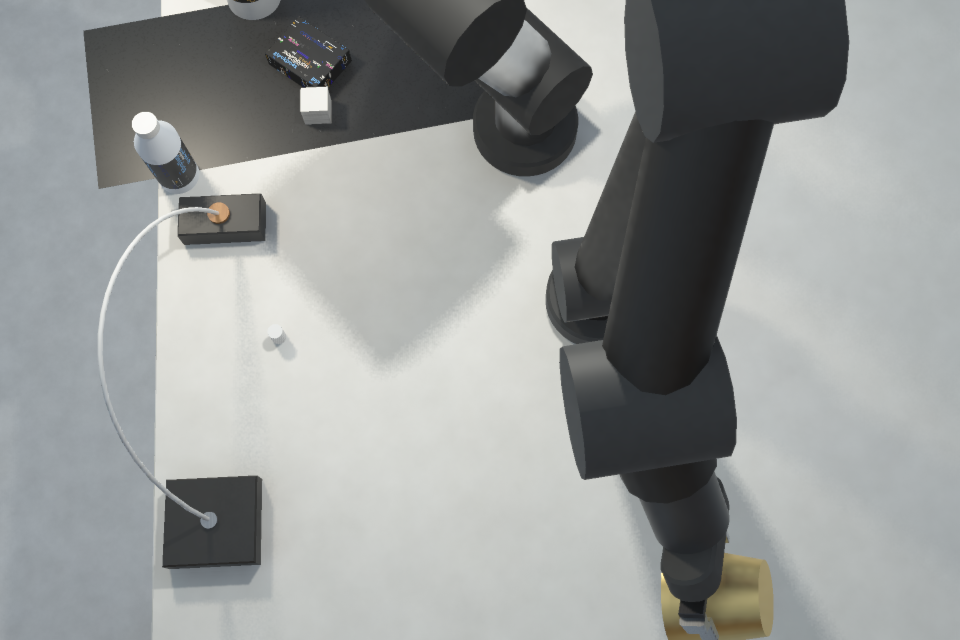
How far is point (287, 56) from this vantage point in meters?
1.42

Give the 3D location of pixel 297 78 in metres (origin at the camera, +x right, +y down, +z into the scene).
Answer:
(-0.247, -0.327, 1.417)

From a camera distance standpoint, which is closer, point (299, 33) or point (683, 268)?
point (683, 268)

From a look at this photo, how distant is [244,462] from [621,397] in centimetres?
70.0

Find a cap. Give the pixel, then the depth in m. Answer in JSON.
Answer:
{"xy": [276, 334], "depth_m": 1.300}

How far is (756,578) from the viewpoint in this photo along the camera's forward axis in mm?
862

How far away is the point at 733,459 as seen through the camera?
49.98 inches

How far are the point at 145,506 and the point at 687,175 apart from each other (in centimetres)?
174.7

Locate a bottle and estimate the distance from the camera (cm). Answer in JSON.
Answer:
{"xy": [164, 153], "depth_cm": 129.0}

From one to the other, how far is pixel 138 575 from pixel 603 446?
1.61 meters

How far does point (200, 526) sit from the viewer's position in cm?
122.4

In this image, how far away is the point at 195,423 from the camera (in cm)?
129.4

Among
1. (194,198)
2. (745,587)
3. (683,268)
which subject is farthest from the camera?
(194,198)

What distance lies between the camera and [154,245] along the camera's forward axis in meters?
2.28

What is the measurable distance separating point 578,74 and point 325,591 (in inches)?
26.55

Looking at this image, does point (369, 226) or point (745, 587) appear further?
point (369, 226)

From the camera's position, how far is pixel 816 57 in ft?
1.91

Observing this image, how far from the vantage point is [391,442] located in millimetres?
1283

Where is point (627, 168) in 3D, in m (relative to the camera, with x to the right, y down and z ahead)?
(0.113, -0.116, 0.805)
